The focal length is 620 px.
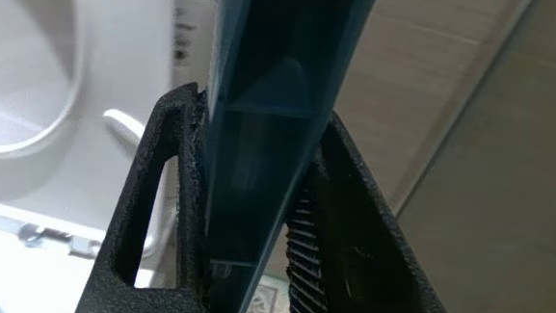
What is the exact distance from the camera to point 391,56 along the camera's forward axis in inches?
30.77

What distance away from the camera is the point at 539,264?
990 mm

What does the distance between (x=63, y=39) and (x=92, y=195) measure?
15.8 centimetres

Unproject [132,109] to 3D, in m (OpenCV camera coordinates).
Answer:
(-0.120, -0.039, 0.496)

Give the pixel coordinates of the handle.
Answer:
(280, 33)

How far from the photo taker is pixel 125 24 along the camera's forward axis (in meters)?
0.447

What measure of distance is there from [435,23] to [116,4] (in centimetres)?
42.6

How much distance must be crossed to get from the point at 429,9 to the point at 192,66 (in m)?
0.348

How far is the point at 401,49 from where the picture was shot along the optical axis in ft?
2.533

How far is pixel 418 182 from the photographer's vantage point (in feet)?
2.952

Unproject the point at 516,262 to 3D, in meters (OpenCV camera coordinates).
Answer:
(0.352, 0.158, 0.995)

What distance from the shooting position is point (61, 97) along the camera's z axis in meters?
0.508

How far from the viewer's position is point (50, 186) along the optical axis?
56.1 centimetres

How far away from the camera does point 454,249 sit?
39.24 inches

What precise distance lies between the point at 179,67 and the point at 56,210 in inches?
8.23
